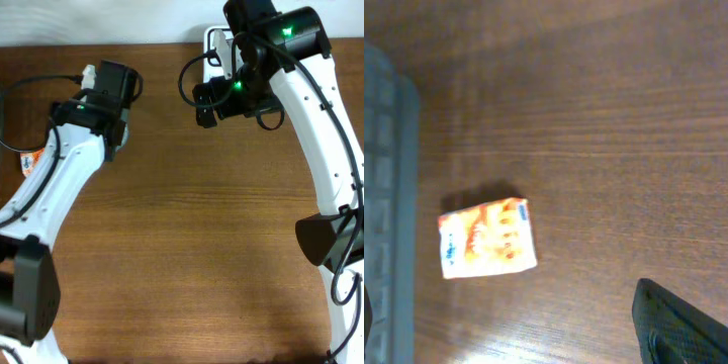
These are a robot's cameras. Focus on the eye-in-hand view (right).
Q1. How much jaw opening does the small orange-and-white rectangular packet at x=486, y=240 require? Use cm.
A1. Looks like 5.4 cm.

Q2. What's the distance to the brown wooden table at x=665, y=131 from the camera position? Use cm.
A2. Roughly 21.1 cm from the viewpoint.

Q3. How far is the small orange-and-white rectangular packet at x=486, y=240 from me, looking through this camera? Use cm.
A3. Its depth is about 24.5 cm.

